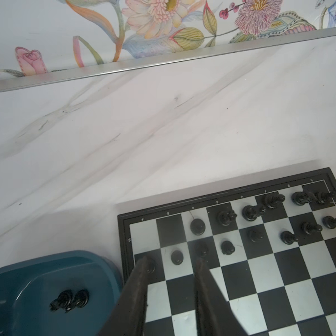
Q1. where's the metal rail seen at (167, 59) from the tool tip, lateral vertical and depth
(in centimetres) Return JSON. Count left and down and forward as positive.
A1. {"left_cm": 0.3, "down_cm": -9.2, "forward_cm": 37.2}

